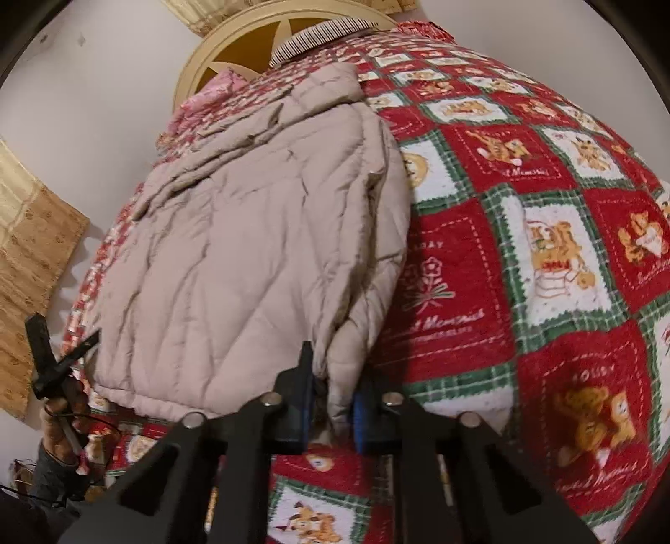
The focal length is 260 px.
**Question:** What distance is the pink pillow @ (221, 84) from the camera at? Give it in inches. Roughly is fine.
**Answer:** approx. 43 in

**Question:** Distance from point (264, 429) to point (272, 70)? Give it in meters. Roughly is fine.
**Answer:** approx. 1.78 m

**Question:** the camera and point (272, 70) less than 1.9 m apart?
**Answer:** yes

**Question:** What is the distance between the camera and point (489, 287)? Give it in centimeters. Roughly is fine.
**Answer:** approx. 13 cm

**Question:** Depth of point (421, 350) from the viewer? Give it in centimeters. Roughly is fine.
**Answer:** approx. 13 cm

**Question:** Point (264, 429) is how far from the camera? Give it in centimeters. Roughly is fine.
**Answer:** approx. 7 cm

